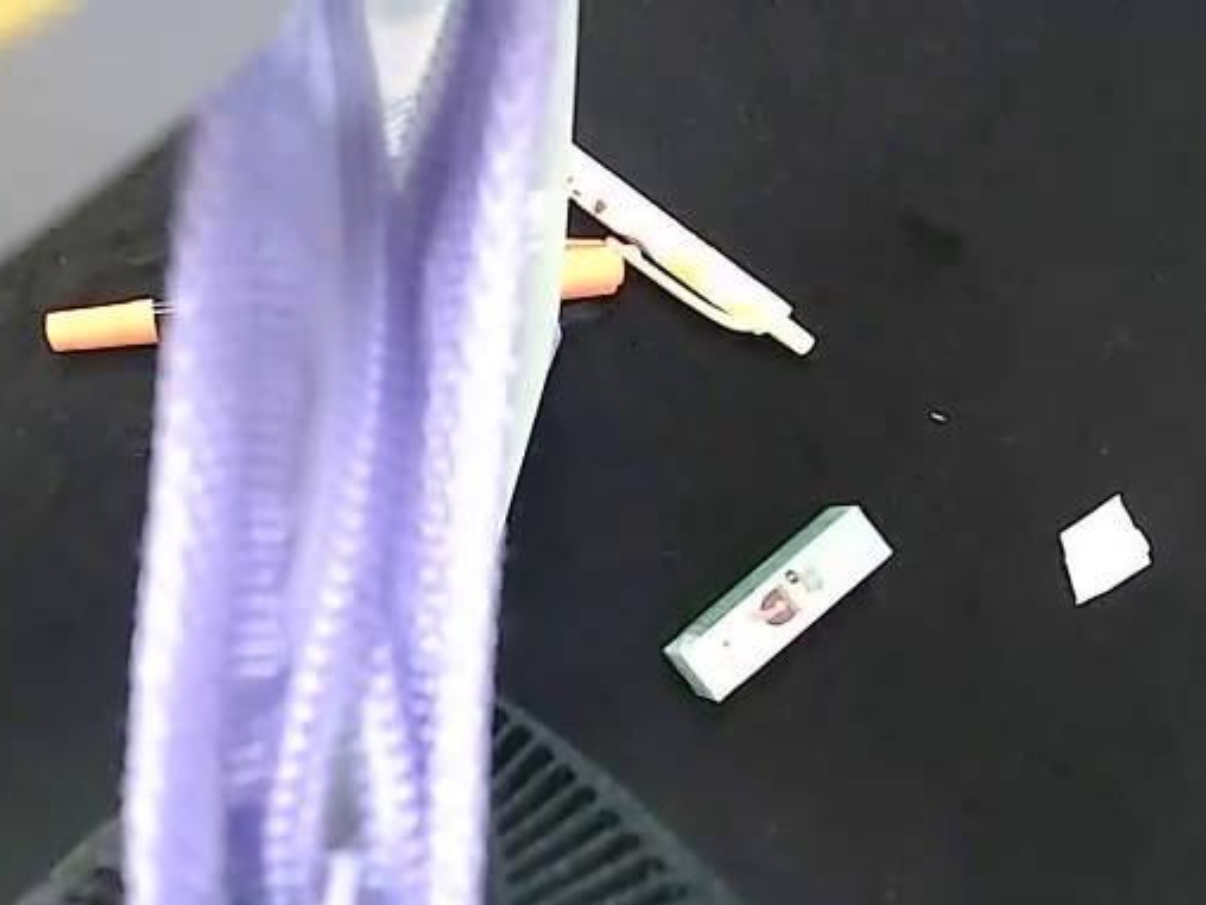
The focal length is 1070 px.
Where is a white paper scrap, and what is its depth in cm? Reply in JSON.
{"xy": [1105, 545], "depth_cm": 29.5}
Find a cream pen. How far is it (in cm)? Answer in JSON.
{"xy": [696, 250], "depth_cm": 27.6}
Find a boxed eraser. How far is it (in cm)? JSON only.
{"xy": [777, 604], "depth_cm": 27.6}
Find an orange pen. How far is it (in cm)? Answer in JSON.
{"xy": [100, 326], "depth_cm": 26.8}
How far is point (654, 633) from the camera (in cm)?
28.3
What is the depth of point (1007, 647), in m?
0.292
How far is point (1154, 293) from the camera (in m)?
0.296
